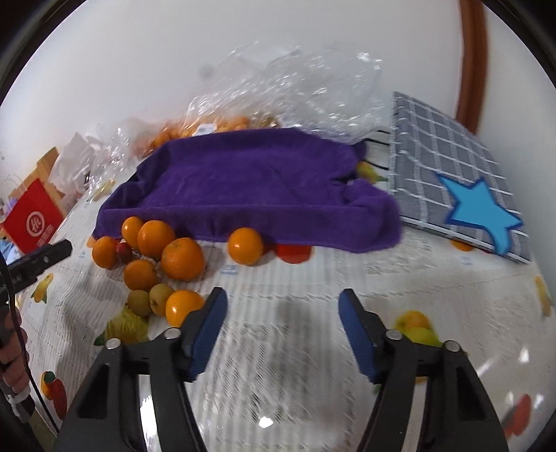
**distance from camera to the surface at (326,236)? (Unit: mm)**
About 192 mm.

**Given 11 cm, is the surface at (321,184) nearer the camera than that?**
nope

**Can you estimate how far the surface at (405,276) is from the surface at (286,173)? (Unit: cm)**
My estimate is 19.5 cm.

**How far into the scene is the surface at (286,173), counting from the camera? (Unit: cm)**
I'd say 27.8 cm.

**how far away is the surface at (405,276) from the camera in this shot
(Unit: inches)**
Roughly 6.6 in from the viewpoint.

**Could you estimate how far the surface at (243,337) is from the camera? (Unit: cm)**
I'd estimate 14.6 cm.

